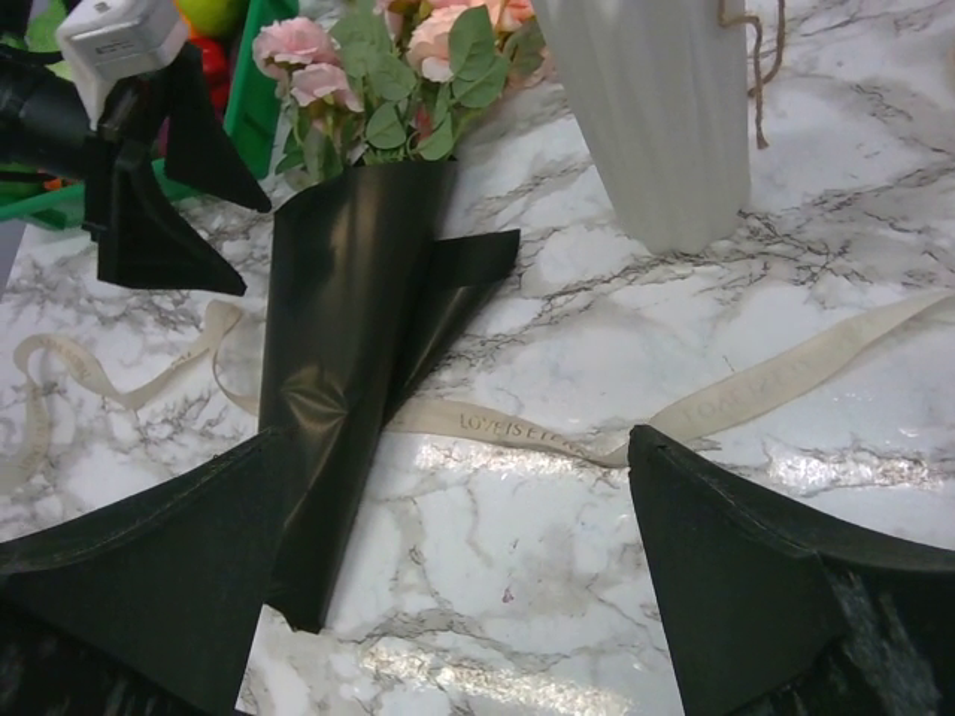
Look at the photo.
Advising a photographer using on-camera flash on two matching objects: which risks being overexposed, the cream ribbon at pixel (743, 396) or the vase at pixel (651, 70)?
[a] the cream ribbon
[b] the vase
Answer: b
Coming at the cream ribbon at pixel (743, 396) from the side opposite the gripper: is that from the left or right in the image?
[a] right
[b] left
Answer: a
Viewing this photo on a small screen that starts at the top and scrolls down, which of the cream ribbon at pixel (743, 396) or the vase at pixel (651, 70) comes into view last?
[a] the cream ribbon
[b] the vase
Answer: a
